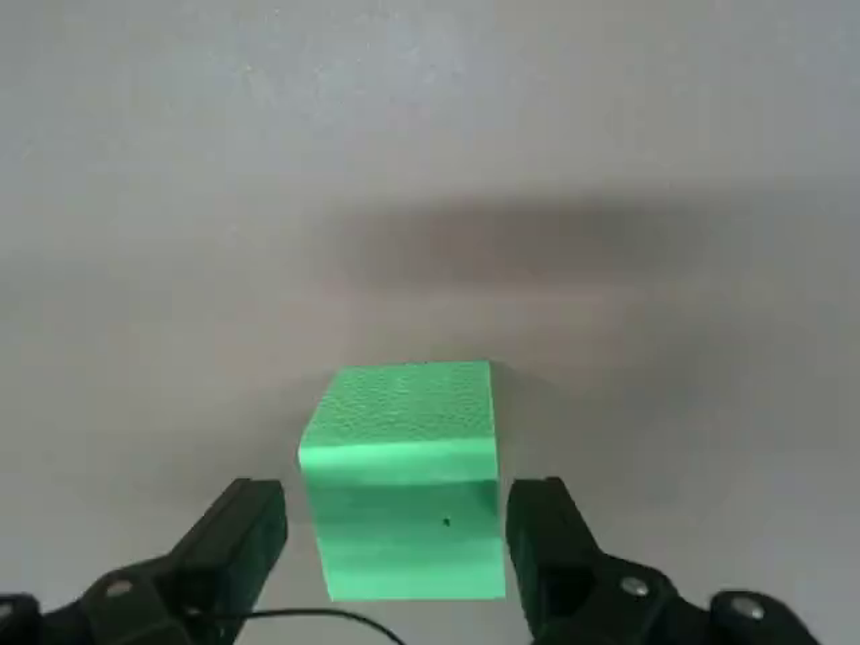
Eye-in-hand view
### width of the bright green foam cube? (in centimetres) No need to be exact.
6

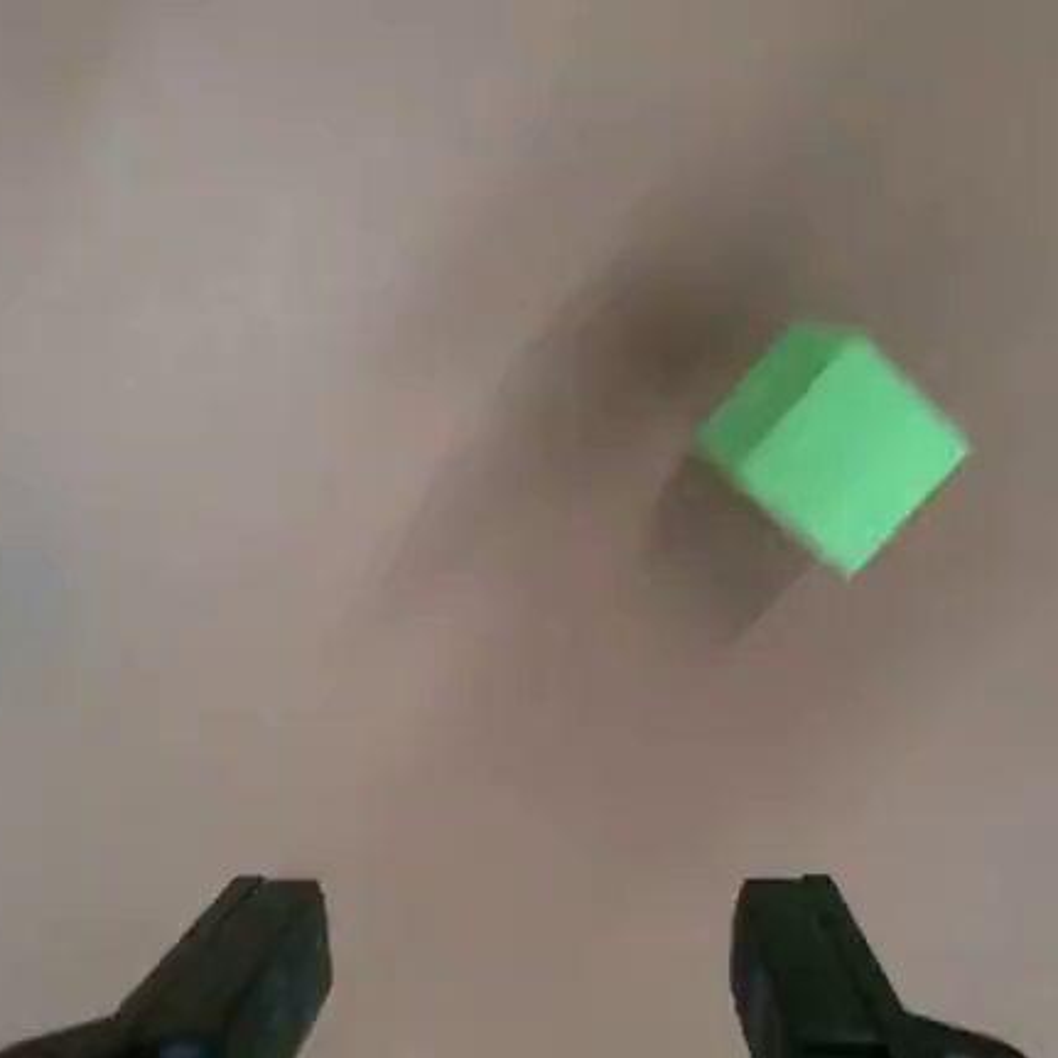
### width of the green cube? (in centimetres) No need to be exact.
8

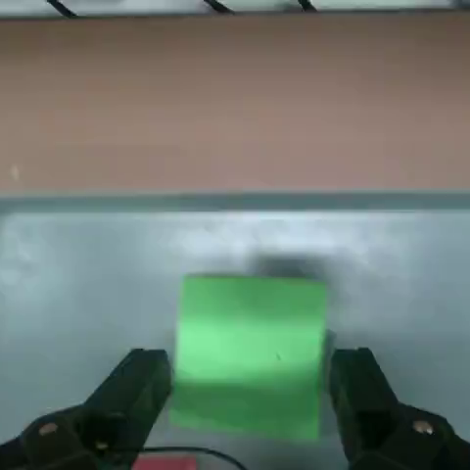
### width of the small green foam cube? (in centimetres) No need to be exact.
6

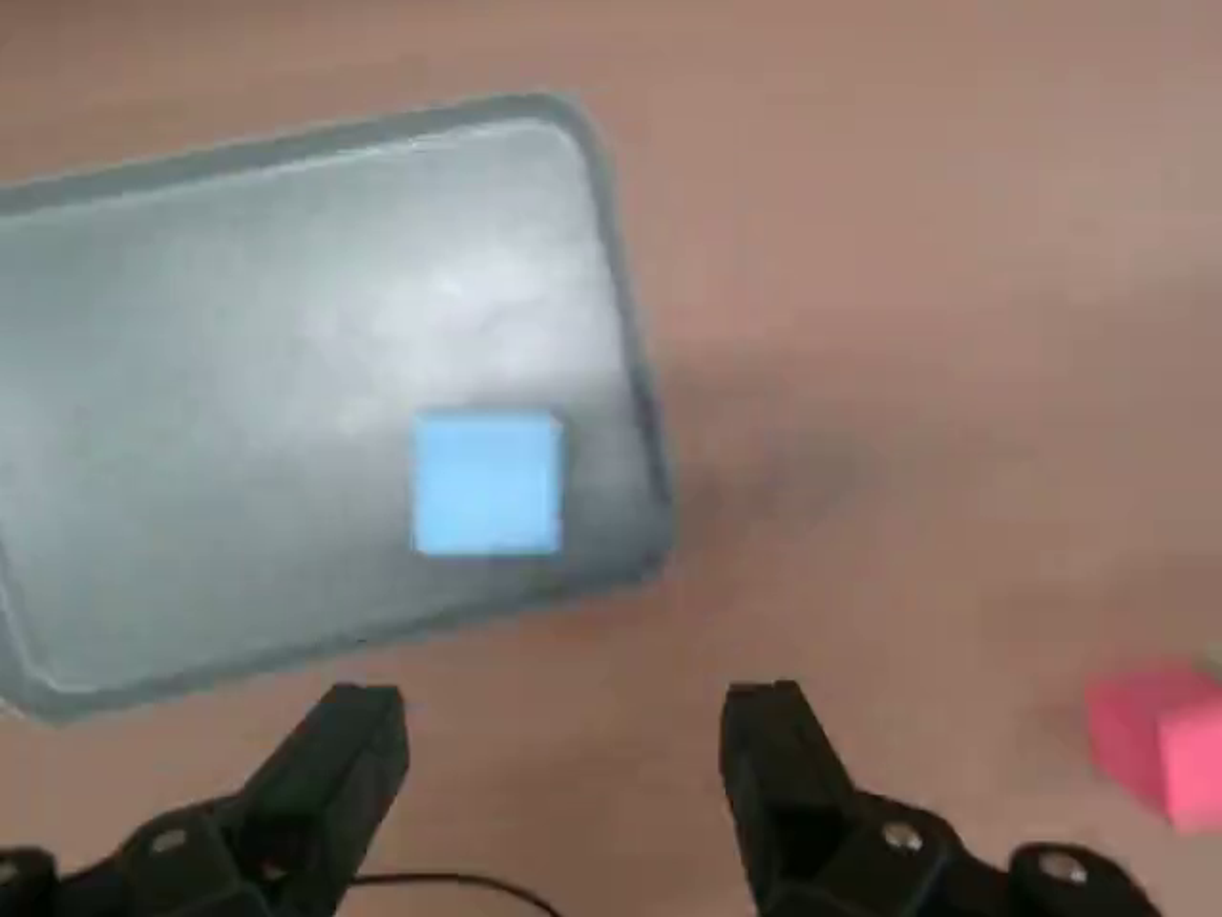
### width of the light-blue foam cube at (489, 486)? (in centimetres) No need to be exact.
6

